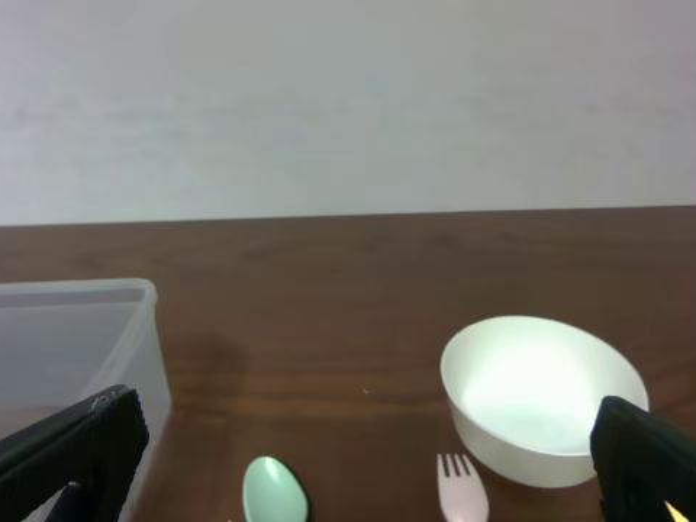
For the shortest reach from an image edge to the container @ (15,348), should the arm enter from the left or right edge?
Left.
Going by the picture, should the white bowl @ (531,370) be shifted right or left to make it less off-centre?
Left.
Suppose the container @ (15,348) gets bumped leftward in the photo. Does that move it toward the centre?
No.
